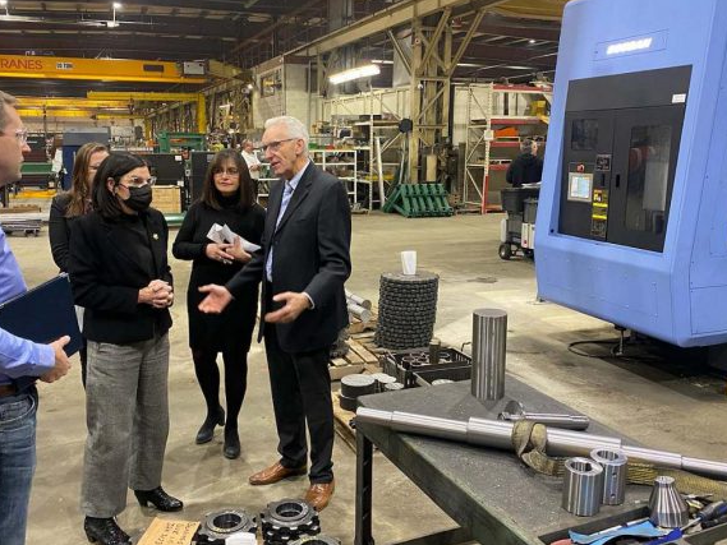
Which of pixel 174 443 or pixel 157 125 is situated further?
pixel 157 125

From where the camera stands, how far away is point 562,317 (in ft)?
20.0

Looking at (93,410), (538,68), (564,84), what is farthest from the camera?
(538,68)

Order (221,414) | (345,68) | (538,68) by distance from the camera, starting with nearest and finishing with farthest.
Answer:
1. (221,414)
2. (345,68)
3. (538,68)

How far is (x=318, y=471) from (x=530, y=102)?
12.6 m

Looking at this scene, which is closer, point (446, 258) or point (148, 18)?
point (446, 258)

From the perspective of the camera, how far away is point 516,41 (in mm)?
18615

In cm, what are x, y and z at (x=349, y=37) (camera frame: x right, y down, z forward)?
(-31, -513, 1389)

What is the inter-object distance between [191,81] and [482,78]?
1005 cm

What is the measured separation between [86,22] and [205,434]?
14.4 meters

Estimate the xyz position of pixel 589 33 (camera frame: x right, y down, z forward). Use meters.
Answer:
(1.52, -1.61, 4.37)

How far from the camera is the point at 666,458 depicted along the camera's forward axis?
5.03 ft

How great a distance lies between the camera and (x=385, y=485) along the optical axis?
3094 mm

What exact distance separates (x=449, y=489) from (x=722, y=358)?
348 cm

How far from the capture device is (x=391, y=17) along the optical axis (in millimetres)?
12591

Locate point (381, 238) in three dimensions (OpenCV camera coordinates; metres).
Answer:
(0.29, -0.57, 10.50)

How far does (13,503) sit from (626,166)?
12.6ft

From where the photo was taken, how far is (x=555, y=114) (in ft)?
15.4

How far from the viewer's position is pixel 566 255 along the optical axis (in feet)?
15.1

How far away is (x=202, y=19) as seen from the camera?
18206 millimetres

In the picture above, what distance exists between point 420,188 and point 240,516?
11406 mm

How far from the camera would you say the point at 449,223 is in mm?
12304
